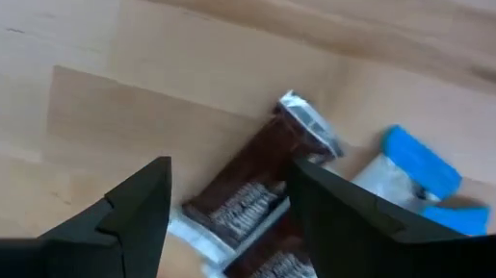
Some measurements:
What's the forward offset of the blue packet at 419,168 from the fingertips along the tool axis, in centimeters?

~0.7 cm

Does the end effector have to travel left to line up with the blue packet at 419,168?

no

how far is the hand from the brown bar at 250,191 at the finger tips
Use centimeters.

~1.3 cm

